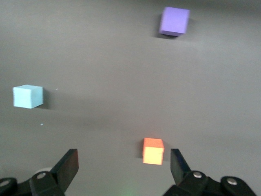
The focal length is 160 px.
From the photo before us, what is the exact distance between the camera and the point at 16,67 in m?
0.534

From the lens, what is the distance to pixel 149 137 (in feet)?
1.869

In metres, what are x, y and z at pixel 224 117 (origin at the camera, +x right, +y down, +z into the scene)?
(0.318, 0.063, 0.539)

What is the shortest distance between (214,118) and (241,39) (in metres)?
0.262

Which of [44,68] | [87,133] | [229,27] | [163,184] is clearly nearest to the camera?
[229,27]

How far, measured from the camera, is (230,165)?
0.581 meters

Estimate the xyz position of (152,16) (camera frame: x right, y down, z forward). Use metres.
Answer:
(0.064, -0.249, 0.475)

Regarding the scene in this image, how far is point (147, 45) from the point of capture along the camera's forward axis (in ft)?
1.627

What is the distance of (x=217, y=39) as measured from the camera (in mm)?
482

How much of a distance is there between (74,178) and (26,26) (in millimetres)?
577

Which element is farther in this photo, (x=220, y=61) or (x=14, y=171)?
(x=14, y=171)

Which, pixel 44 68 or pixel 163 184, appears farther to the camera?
pixel 163 184

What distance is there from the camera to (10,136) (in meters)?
0.596

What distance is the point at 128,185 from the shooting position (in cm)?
62.4

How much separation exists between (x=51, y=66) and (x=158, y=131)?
1.411ft

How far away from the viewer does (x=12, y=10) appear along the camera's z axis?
489 mm

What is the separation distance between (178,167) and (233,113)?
1.694ft

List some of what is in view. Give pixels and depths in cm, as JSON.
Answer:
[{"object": "blue block", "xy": [27, 96], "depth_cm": 49.3}, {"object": "purple block", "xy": [174, 21], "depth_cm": 42.6}, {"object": "orange block", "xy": [153, 150], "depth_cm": 52.1}]
